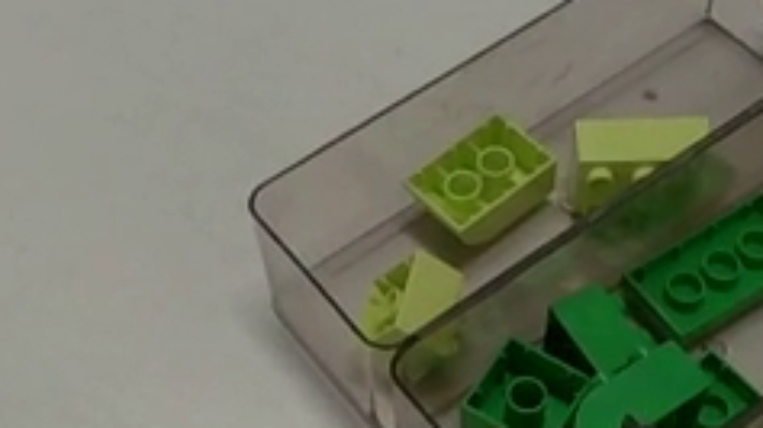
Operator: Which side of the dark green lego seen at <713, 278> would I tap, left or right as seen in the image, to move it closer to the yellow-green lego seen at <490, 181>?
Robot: right
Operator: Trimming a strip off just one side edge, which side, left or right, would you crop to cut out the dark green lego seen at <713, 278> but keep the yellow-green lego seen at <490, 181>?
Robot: right
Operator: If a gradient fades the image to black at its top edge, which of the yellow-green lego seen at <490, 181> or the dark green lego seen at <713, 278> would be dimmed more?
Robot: the yellow-green lego
